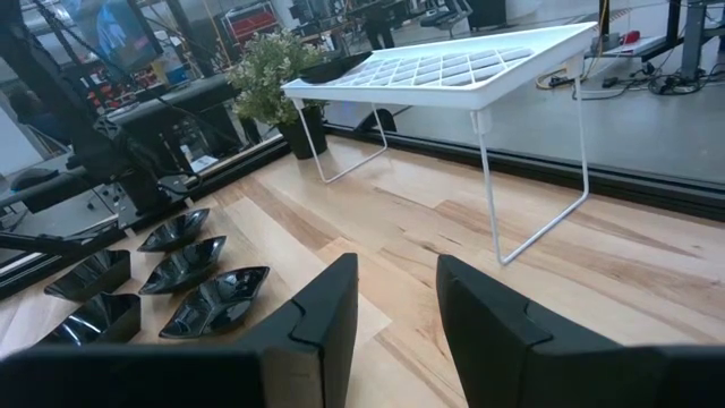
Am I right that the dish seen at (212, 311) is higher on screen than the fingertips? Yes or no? no
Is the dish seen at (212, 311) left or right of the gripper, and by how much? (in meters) left: 0.153 m
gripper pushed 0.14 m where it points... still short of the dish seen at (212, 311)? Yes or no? yes
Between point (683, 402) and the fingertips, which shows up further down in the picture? point (683, 402)
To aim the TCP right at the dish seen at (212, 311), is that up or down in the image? down
